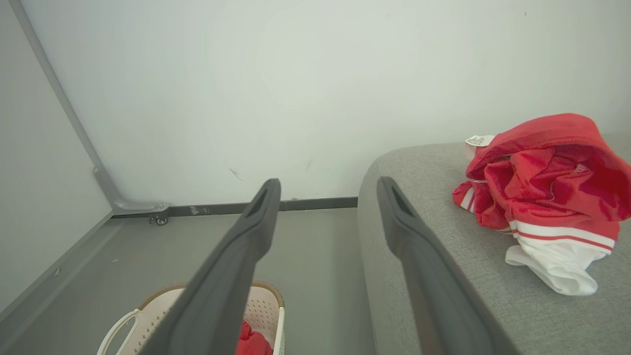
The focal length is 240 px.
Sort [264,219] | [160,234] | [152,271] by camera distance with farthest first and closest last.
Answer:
1. [160,234]
2. [152,271]
3. [264,219]

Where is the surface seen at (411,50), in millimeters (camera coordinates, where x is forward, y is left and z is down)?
(656, -260, -397)

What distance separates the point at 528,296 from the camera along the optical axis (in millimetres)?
234

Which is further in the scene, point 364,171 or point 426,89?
point 364,171

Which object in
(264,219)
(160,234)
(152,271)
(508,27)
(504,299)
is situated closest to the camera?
(264,219)

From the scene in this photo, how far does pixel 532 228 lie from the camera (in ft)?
0.750

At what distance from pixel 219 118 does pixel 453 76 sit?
72.1 cm

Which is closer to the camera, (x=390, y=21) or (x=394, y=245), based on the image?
(x=394, y=245)

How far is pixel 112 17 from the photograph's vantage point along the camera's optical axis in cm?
65.9

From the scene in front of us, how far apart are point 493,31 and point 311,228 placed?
2.556ft

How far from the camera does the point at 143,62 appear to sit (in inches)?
28.36

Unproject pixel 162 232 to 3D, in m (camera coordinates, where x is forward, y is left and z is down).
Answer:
(0.950, 0.599, 0.142)

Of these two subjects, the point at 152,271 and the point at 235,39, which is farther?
the point at 152,271

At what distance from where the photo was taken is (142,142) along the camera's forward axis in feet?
2.829

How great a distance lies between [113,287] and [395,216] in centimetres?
98.0

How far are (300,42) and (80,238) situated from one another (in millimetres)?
967

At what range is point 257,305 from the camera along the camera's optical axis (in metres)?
0.571

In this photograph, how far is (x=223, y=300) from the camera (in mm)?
64

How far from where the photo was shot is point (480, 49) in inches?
25.16

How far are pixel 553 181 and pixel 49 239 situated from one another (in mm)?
1170

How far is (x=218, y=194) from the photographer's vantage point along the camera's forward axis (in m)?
0.969

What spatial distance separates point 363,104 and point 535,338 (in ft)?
2.232

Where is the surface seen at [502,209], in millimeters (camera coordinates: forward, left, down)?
(273, -211, 15)
